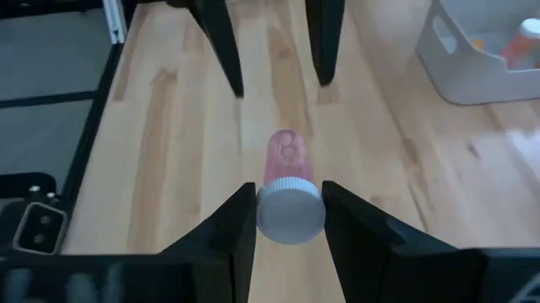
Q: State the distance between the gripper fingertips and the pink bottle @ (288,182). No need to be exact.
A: 14 millimetres
